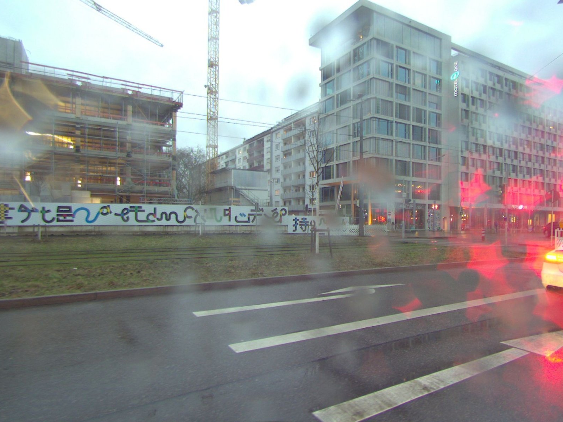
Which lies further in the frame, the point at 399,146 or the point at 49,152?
the point at 399,146

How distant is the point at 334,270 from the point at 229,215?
30.1m

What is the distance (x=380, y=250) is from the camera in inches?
622

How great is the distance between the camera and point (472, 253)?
13.2 meters

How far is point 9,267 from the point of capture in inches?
388

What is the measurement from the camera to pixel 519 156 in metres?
76.2

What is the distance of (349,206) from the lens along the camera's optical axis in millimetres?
65863

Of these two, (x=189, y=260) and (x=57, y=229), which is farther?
(x=57, y=229)

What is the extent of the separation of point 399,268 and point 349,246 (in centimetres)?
813

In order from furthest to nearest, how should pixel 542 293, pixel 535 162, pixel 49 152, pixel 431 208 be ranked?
pixel 535 162, pixel 431 208, pixel 49 152, pixel 542 293

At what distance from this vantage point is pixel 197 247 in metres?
17.1

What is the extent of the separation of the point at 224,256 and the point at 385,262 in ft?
19.3

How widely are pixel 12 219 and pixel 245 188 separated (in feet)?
96.0

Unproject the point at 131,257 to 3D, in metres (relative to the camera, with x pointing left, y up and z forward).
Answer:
(5.43, -1.63, 12.40)

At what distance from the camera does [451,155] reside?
64.6m

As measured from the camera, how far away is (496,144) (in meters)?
70.8

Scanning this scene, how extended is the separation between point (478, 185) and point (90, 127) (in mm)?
66689

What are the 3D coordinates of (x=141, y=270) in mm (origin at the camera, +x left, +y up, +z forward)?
(3678, -1516, 9069)

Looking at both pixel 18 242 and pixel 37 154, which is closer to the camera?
pixel 18 242

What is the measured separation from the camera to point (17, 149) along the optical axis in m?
36.2

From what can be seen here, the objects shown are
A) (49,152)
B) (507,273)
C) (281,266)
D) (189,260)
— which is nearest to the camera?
(507,273)

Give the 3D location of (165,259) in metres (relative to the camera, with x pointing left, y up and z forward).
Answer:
(4.07, -1.63, 12.06)

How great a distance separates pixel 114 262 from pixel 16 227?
26.6 metres
